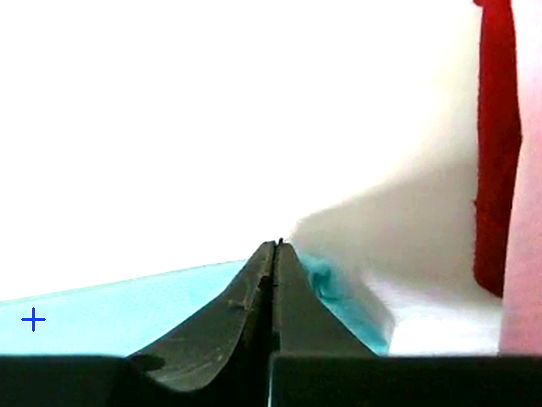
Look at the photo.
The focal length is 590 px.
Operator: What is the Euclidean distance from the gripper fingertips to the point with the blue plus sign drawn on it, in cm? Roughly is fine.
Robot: 10 cm
